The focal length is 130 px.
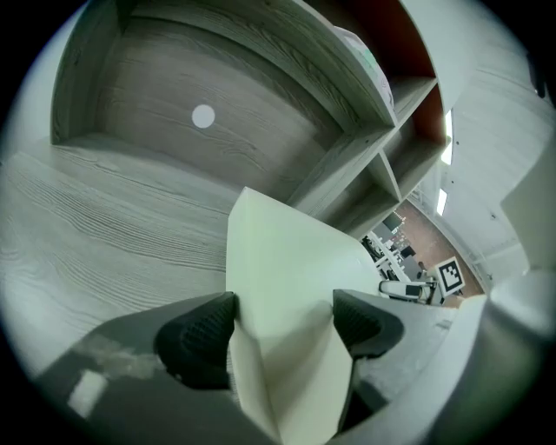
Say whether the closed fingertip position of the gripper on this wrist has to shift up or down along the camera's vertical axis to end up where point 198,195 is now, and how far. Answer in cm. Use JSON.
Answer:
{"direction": "up", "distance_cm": 10.9}

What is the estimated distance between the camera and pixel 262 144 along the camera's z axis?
0.283 metres

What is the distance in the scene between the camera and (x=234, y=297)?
3.98 inches

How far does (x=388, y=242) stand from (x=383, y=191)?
2.255 metres

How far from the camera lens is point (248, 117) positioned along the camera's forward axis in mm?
233

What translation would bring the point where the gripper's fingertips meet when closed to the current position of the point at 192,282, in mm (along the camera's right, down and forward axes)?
(-113, 14, 18)

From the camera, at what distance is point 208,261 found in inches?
6.21

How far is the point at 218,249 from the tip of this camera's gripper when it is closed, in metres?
0.124

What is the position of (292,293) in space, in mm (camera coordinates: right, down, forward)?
(8, 55, 100)

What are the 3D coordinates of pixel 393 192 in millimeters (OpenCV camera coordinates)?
(351, -105, 334)

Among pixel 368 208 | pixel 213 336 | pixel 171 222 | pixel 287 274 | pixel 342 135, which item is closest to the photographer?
pixel 213 336

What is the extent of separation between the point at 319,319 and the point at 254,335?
0.059m

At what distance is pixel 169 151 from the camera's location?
0.744ft

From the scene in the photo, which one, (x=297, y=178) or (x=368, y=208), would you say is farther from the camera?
(x=368, y=208)

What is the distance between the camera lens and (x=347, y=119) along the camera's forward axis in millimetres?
259

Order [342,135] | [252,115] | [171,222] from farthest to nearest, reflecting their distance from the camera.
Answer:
[342,135] → [252,115] → [171,222]

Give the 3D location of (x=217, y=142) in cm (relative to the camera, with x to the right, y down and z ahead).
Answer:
(-14.9, -19.1, 25.2)

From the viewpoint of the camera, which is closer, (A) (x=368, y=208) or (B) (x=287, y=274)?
(B) (x=287, y=274)

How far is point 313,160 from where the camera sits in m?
0.338

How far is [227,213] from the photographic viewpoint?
240 mm

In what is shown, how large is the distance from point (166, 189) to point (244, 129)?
8.02 inches

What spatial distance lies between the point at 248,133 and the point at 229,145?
51 mm

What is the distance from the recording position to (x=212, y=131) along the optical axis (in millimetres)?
232

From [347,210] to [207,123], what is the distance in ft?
1.779

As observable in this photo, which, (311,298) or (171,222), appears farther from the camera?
(171,222)

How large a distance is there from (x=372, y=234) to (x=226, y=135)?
2.653 meters

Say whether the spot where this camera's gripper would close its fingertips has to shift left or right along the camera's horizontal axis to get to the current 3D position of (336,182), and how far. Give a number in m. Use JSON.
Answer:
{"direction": "right", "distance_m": 0.113}
